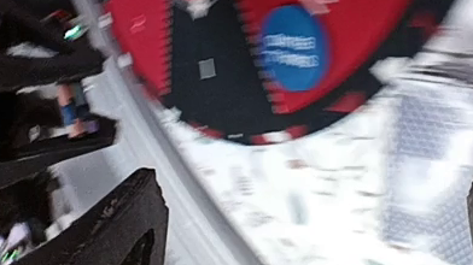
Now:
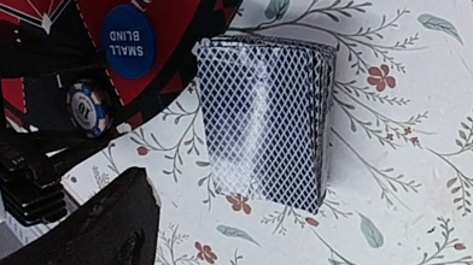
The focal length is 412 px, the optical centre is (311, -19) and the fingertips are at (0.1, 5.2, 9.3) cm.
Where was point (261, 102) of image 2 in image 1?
[464, 154]
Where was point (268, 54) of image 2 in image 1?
out of view
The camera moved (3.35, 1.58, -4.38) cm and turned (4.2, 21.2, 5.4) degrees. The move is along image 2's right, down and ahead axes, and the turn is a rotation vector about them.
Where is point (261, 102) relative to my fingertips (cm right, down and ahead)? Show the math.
Match in image 1: (464, 154)
Lens distortion: too large to triangulate
Depth by eye ≈ 18.7 cm
Right of the camera ≈ -2.4 cm
Down from the camera ≈ 5.7 cm
From the fingertips = (right, down, depth) − fingertips = (-2.4, 5.7, 18.7) − (0.1, 5.2, 9.3) = (-2.5, 0.5, 9.4) cm
Between the fingers? no
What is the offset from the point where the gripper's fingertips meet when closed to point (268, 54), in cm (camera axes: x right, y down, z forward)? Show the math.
Match in image 1: out of view, so can't triangulate
Depth by eye ≈ 18.6 cm
Right of the camera = (x − centre x) × depth ÷ focal length = (268 − 311) × 18.6 ÷ 412 = -1.9 cm
Down from the camera = (y − centre y) × depth ÷ focal length = (54 − (-19)) × 18.6 ÷ 412 = 3.3 cm
From the fingertips = (right, down, depth) − fingertips = (-1.9, 3.3, 18.6) − (0.1, 5.2, 9.3) = (-2.0, -1.9, 9.3) cm
Between the fingers? no
